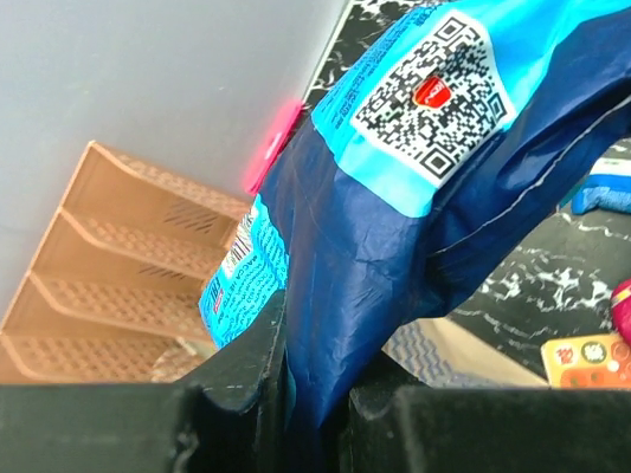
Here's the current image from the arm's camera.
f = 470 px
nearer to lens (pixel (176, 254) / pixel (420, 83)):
pixel (420, 83)
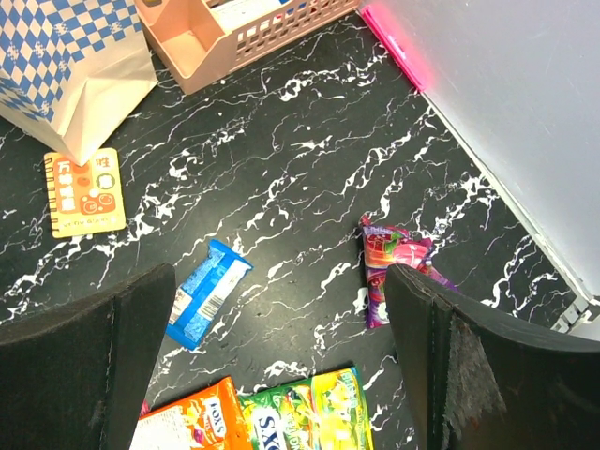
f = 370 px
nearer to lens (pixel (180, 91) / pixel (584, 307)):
pixel (180, 91)
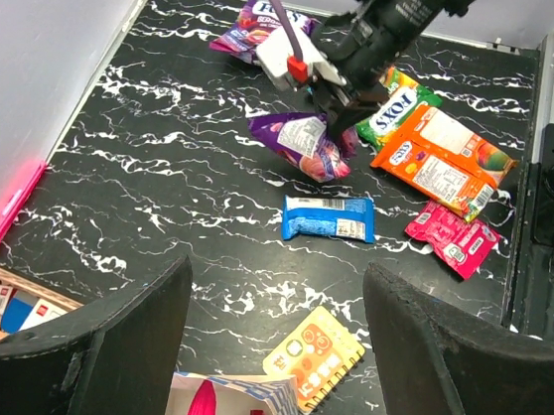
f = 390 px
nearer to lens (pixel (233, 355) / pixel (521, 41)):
pixel (233, 355)
